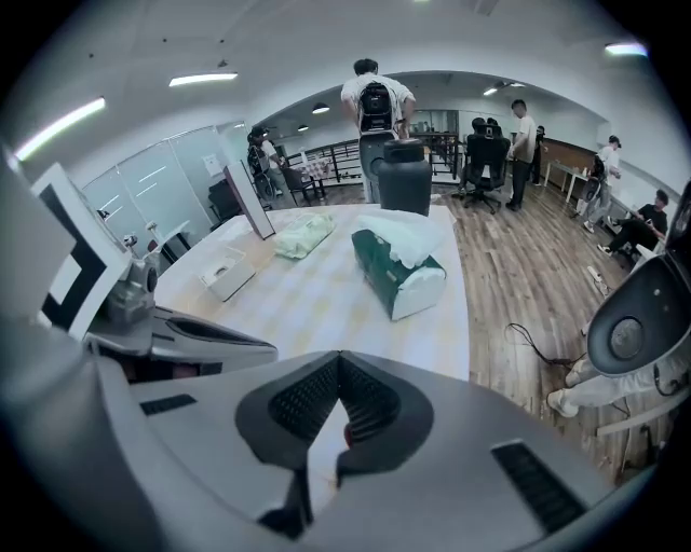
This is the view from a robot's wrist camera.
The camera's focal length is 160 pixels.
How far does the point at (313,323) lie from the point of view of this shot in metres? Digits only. 0.26
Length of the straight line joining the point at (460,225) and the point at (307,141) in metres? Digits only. 4.99
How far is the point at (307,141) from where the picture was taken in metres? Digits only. 4.16
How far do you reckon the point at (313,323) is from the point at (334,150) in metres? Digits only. 4.12
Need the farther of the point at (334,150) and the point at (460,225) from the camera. point at (334,150)
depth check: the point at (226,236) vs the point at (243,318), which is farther point at (226,236)
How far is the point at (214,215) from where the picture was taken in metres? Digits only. 2.91
